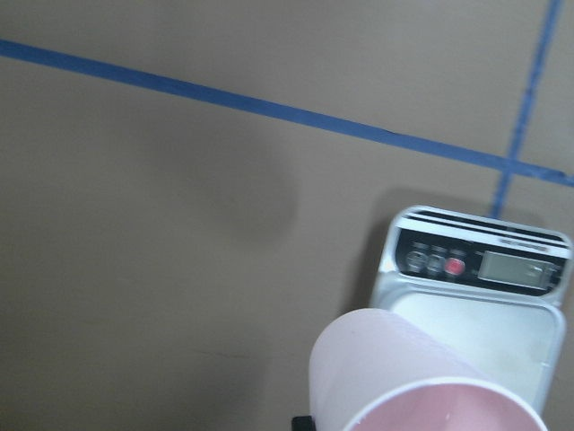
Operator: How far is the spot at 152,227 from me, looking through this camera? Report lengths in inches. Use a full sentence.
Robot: The depth of the spot at 152,227 is 11.3 inches.
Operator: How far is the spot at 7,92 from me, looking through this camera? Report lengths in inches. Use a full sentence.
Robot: The depth of the spot at 7,92 is 10.3 inches.
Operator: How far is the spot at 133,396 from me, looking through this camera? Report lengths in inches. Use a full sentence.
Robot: The depth of the spot at 133,396 is 12.0 inches.
